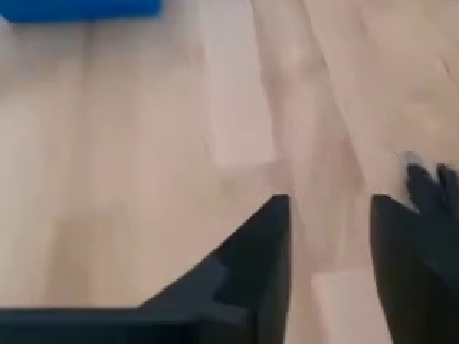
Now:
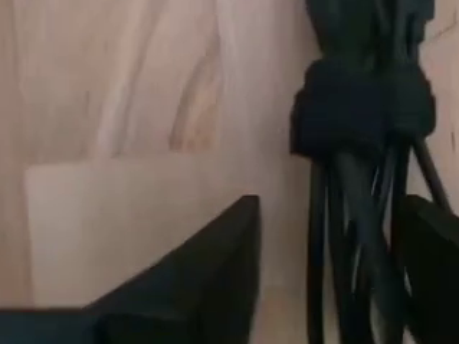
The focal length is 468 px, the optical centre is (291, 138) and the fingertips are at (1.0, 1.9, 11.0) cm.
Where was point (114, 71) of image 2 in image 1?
[339, 234]
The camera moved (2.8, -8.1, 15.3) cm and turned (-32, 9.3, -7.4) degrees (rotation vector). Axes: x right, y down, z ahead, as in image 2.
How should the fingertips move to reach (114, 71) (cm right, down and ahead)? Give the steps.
Same point in image 1: (339, 234)
Lens distortion: small
Without the rotation = (339, 234) rotated by (32, -9.3, 7.4) degrees = (266, -35)
Shift in x = 266 - 114 = 152 px
Pixels from centre = 266 - 291 = -25 px
Depth = (focal length * move right - pixels from centre * move ahead) / shift = (468 * 2.8 - (-25) * 15.3) / 152 = (1310.4 - (-382.5)) / 152 = 1692.9 / 152 = 11.1 cm
Right of the camera = (x - centre x) * depth / focal length = (114 - 291) * 11.1 / 468 = -4.2 cm
Down from the camera = (y - centre y) * depth / focal length = (71 - 138) * 11.1 / 468 = -1.6 cm
Offset = (right, down, depth) - fingertips = (-4.2, -1.6, 11.1) - (1.0, 1.9, 11.0) = (-5.2, -3.5, 0.1) cm
Between the fingers? no
